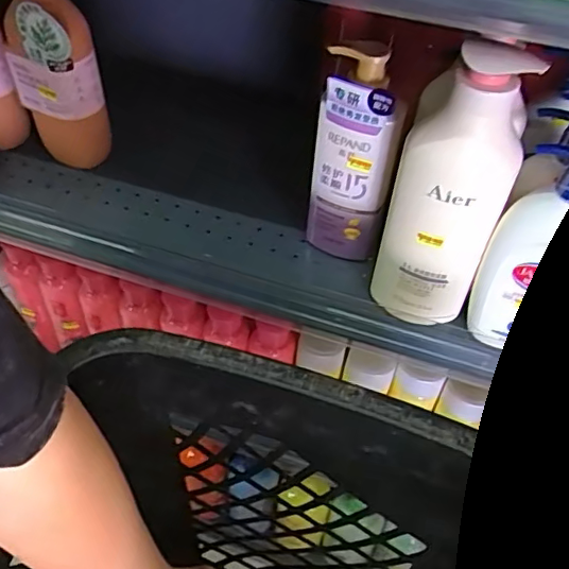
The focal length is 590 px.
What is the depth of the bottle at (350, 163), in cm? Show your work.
Edges: (370, 41), (344, 259)
Real size ≈ 20.9 cm
Apparent size = sqrt((370 - 344)^2 + (259 - 41)^2) = 220 px
Depth = focal length * real size / apparent size = 590 * 20.9 / 220 = 56.0 cm
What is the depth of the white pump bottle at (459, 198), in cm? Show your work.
Edges: (499, 43), (407, 321)
Real size ≈ 24.1 cm
Apparent size = sqrt((499 - 407)^2 + (321 - 43)^2) = 293 px
Depth = focal length * real size / apparent size = 590 * 24.1 / 293 = 48.5 cm
